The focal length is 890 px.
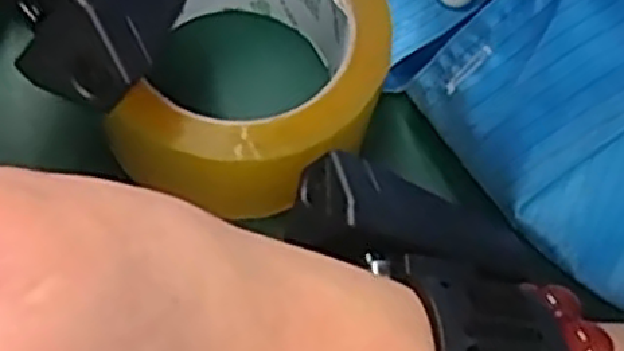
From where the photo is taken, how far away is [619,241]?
0.302 meters

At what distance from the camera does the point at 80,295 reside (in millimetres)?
167

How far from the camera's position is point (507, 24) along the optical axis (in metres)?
0.269

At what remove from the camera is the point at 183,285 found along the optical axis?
0.182 metres

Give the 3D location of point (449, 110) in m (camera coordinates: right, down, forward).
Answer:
(0.046, -0.022, 0.305)

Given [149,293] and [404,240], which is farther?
[404,240]

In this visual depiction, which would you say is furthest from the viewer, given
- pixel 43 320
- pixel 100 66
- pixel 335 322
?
pixel 100 66

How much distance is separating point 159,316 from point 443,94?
6.35 inches

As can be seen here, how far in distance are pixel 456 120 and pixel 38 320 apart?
180mm

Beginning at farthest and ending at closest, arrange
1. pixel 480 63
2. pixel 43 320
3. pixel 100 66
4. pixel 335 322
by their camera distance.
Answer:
pixel 480 63, pixel 100 66, pixel 335 322, pixel 43 320

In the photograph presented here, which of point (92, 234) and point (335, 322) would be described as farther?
point (335, 322)

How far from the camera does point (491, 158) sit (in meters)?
0.290

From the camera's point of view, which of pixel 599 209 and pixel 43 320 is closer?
pixel 43 320

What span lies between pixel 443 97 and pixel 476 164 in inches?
1.00

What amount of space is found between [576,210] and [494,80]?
5.1cm

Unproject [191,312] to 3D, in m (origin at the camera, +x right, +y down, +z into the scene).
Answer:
(-0.024, 0.028, 0.181)

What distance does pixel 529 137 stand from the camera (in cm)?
27.2

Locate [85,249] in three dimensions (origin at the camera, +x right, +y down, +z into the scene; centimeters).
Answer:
(-4.5, 1.5, 17.5)

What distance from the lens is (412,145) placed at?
0.343 meters

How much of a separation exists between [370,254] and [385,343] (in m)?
0.051

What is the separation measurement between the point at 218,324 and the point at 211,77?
18.1 cm

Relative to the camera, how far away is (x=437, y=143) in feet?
1.121

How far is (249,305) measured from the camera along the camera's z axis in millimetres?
191
